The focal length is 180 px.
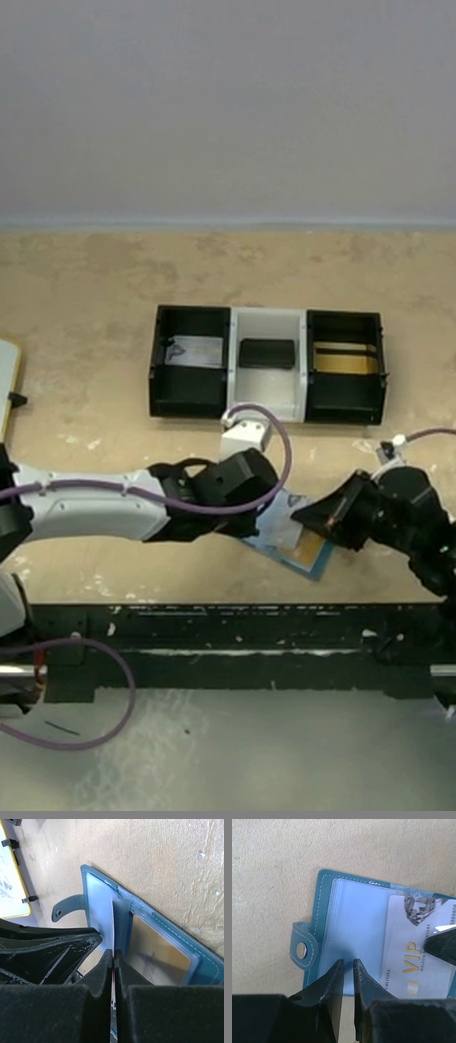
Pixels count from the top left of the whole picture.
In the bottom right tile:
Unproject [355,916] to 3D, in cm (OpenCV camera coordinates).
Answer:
(0.9, -1.1, 14.1)

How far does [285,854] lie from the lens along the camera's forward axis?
0.429 ft

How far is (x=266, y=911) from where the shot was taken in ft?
0.452

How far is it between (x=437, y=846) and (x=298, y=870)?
0.382 ft

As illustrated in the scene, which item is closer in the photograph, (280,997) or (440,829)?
(280,997)

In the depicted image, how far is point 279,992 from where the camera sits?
154 millimetres

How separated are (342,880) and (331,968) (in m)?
0.064

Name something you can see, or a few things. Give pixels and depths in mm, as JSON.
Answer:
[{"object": "thin pale grey-white card", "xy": [407, 940], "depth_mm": 148}, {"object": "small blue bifold card holder", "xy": [351, 922], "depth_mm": 141}]

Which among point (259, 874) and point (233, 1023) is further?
point (259, 874)

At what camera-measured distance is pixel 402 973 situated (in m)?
0.156

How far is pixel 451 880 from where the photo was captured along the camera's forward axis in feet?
0.519

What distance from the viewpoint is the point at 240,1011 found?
0.032 meters

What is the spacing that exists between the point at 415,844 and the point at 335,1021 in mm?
143

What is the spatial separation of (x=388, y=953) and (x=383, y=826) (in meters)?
0.101

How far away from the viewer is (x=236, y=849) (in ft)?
0.412

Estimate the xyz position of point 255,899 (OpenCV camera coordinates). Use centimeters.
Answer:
(-6.3, -2.2, 13.5)

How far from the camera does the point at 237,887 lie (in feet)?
0.429
